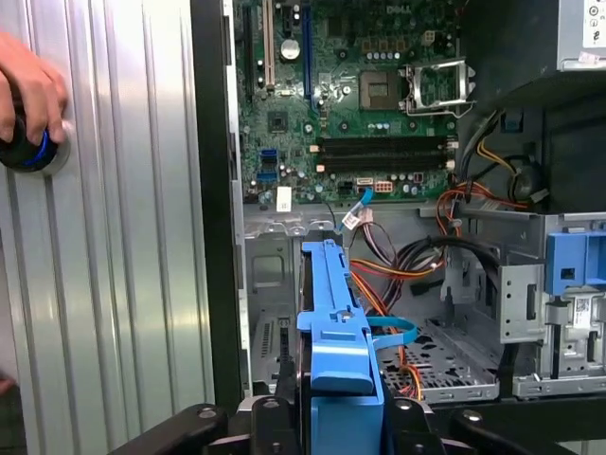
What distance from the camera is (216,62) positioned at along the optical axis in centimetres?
24.0

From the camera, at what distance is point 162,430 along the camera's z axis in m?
0.094

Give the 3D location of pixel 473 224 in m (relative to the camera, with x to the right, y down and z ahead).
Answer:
(0.173, -0.009, 0.377)

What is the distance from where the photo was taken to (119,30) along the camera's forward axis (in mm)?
395

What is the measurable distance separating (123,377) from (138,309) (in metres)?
0.086

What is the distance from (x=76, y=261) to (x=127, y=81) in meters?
0.207

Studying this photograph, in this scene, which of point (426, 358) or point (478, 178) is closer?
point (426, 358)

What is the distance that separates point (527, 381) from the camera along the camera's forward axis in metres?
0.285

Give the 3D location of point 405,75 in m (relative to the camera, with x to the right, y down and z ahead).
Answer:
(0.109, -0.167, 0.395)

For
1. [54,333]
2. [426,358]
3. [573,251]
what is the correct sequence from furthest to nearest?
1. [54,333]
2. [426,358]
3. [573,251]

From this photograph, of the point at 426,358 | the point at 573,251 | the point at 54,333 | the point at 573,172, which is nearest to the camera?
the point at 573,251

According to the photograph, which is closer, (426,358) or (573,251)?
(573,251)

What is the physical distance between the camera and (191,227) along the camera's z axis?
42.3 centimetres

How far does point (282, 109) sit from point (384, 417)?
0.344 m

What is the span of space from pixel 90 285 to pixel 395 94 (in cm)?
40.0

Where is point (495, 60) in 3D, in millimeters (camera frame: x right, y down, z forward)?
(178, -159, 343)

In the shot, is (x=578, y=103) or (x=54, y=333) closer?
(x=578, y=103)

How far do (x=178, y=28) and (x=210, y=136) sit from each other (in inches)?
9.12

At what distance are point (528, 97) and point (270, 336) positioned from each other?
1.104 ft

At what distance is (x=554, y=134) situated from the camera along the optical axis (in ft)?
1.331

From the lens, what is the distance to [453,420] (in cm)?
10.7

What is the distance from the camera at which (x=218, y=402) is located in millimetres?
265

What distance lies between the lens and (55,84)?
0.384m
